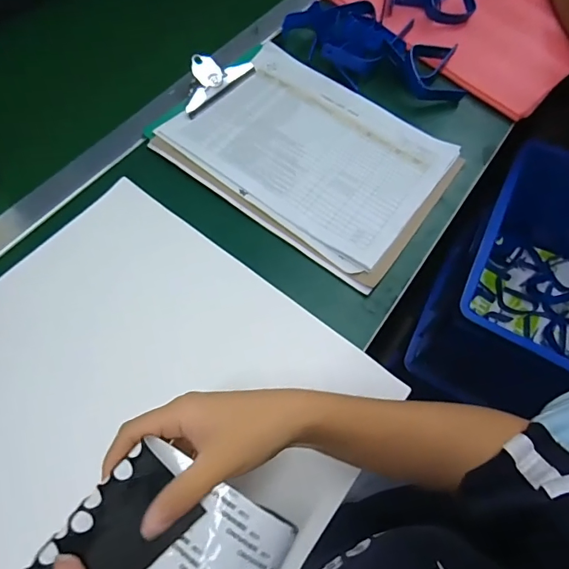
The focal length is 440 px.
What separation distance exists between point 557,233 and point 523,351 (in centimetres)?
47.5

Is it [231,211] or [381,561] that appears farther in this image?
[231,211]

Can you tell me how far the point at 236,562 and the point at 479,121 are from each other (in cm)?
57.8

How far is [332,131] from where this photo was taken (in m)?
0.527

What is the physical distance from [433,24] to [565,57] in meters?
0.199

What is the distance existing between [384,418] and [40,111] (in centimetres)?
116.0

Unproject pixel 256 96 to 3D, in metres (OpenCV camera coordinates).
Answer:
(-0.036, -0.241, 0.551)

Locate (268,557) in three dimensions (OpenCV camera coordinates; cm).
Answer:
(-0.9, 16.6, 27.1)

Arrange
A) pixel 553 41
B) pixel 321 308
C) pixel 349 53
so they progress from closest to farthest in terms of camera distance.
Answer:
1. pixel 321 308
2. pixel 349 53
3. pixel 553 41

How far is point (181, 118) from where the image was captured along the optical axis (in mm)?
524

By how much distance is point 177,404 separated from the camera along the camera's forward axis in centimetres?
28.6

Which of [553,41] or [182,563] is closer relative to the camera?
[182,563]

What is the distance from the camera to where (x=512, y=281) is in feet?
3.001

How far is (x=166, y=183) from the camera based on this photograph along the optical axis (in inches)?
18.99

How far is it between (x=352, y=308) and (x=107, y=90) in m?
0.999

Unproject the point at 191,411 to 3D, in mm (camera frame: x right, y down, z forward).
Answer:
(-59, 81, 284)

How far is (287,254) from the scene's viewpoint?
45.7 cm

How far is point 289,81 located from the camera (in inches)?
22.04

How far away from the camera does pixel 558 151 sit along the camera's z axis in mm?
884

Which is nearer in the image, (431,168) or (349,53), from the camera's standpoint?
(431,168)

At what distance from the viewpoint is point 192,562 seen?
264 mm

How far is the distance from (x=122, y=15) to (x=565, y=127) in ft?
3.366

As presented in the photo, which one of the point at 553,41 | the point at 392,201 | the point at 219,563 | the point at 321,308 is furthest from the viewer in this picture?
the point at 553,41
